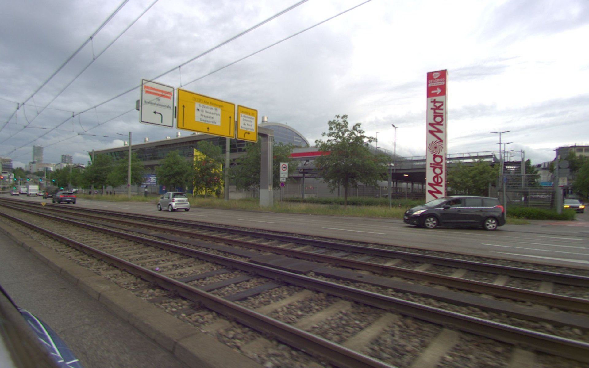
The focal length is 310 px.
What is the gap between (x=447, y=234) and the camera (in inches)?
477

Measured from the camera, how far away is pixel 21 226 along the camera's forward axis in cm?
1332

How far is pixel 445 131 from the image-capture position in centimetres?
2044

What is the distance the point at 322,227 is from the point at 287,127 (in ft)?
201

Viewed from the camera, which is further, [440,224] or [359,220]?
[359,220]

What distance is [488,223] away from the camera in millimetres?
14262

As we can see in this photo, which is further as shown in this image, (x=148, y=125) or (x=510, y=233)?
(x=148, y=125)

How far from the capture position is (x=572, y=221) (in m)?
20.1

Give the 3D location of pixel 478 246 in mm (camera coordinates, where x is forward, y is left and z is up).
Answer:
(8985, -5536, -1806)

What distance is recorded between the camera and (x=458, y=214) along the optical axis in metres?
14.4

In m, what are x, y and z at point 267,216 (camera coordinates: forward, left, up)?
(22.51, 1.62, -2.36)

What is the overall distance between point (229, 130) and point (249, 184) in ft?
26.9

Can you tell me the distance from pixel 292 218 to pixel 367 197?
46.0 feet

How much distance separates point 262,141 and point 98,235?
22375 millimetres

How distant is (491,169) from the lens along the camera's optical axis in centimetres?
2511

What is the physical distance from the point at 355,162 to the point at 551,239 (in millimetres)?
13630

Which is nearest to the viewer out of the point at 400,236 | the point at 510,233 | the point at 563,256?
the point at 563,256

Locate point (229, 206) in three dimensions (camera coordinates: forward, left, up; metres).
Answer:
(29.91, 5.95, -2.24)

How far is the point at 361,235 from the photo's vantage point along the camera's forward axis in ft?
36.4

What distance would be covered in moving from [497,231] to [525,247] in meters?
6.31

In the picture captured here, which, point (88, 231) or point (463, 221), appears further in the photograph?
point (463, 221)

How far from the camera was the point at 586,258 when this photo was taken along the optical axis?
7134 mm

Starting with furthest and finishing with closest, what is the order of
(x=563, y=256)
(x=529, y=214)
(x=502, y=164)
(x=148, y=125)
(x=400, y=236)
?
(x=502, y=164), (x=529, y=214), (x=148, y=125), (x=400, y=236), (x=563, y=256)
